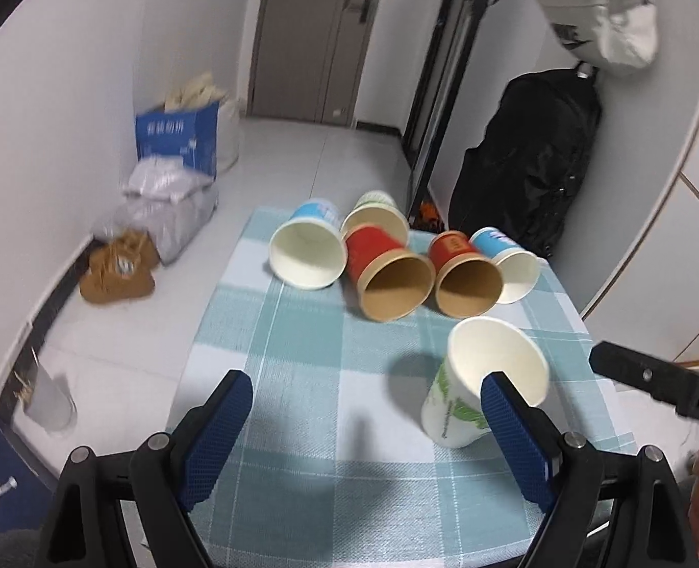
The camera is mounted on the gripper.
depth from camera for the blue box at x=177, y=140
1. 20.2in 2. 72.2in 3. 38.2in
3. 38.2in

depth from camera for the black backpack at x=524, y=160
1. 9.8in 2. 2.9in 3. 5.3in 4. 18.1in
4. 18.1in

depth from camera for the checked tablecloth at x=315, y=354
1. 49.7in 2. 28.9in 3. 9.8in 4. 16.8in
3. 9.8in

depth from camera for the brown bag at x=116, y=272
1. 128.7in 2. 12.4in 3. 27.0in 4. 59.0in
3. 27.0in

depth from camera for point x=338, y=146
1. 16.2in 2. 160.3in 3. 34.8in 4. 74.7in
4. 74.7in

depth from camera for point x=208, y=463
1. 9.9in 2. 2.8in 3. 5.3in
2. 2.8in

